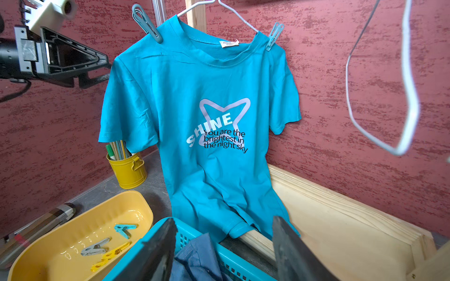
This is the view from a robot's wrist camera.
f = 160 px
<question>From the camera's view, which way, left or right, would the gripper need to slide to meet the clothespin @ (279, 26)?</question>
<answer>Right</answer>
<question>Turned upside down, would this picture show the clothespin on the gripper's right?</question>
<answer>No</answer>
